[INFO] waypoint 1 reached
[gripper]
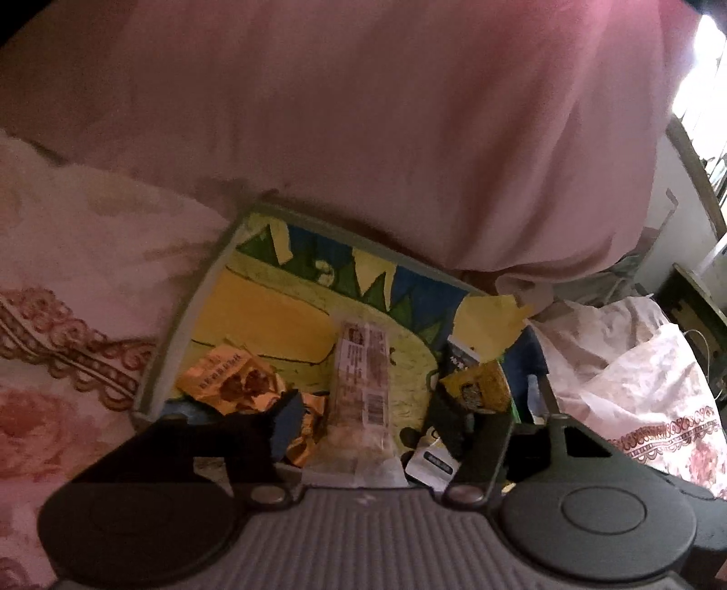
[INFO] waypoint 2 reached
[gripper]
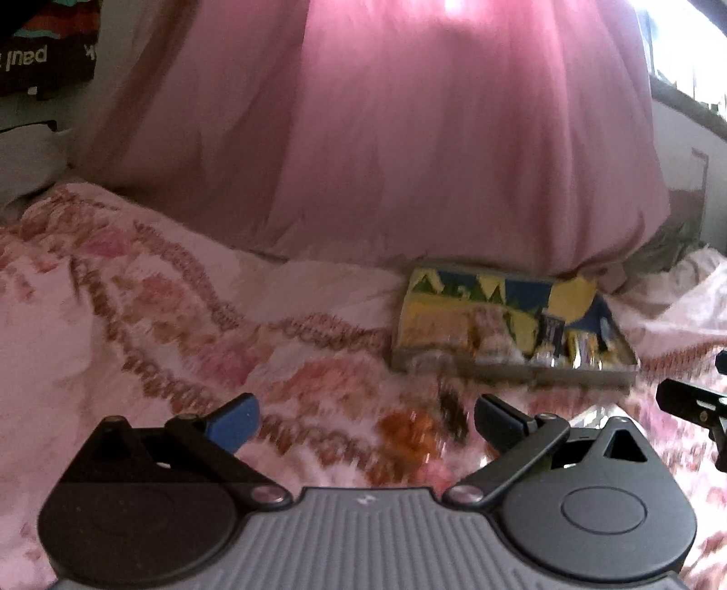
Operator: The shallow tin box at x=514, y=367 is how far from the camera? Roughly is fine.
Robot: 0.38 metres.
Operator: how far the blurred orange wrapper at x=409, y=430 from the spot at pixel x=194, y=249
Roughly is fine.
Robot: 0.43 metres.
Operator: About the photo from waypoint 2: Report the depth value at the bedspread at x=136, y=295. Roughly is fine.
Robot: 0.36 metres.
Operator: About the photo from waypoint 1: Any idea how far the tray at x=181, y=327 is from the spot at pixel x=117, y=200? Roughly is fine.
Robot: 0.17 metres.
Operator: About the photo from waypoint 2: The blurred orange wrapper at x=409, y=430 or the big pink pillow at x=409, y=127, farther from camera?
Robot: The big pink pillow.
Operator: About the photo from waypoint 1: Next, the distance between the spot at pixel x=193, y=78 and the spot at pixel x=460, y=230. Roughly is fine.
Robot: 0.43 metres.
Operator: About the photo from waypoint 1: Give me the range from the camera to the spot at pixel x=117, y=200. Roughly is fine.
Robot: 0.24 metres.
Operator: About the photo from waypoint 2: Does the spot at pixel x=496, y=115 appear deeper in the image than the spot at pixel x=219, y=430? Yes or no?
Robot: Yes.
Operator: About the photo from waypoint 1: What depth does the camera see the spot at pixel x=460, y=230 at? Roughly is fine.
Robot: 0.45 metres.
